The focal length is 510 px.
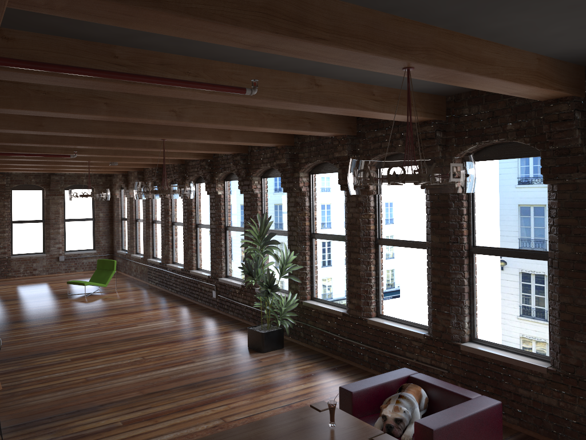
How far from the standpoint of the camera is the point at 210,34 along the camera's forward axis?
2.54 m

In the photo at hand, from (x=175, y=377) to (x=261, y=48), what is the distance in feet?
16.7

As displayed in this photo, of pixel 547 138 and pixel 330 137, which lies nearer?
pixel 547 138

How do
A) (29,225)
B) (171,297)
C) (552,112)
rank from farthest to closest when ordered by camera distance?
(29,225) → (171,297) → (552,112)

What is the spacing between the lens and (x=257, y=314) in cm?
907

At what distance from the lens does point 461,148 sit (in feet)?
17.7

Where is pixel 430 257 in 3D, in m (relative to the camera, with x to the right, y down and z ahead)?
(1.58, 0.70, 5.85)

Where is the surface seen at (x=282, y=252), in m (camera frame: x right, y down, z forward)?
(-0.16, 0.86, 7.77)

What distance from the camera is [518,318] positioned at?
5.12 meters

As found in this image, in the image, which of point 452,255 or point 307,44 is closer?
point 307,44

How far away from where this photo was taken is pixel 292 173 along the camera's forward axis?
798 cm

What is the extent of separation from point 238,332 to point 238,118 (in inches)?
174

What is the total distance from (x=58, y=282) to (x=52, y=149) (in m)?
7.16

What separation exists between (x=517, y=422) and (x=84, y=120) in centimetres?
583

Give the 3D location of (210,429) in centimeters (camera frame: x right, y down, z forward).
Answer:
(-83, 233, 506)

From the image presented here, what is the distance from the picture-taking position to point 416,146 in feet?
18.7

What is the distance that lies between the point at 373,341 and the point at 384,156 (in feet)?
14.0

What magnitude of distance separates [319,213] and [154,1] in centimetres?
585

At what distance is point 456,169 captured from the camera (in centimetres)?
292

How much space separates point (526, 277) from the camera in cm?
505

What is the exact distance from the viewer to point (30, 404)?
5.78 meters

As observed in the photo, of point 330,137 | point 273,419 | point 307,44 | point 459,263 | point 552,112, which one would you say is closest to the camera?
point 307,44

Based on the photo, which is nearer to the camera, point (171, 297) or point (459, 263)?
point (459, 263)
